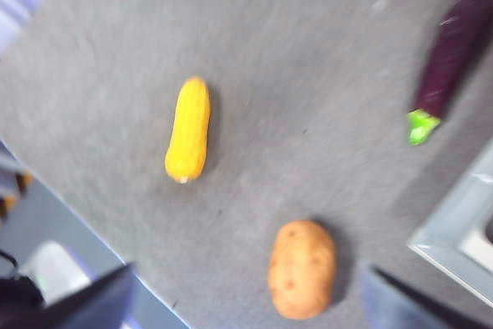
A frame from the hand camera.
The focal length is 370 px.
<question>Estimate the left/right move needed to align the gripper with the potato at (x=302, y=267).
[A] left: 44 mm [B] right: 44 mm</question>
<answer>[B] right: 44 mm</answer>
<question>How far from the camera would you say the potato at (x=302, y=267) is?
[A] 106 mm [B] 338 mm [C] 190 mm [D] 60 mm</question>
<answer>[B] 338 mm</answer>
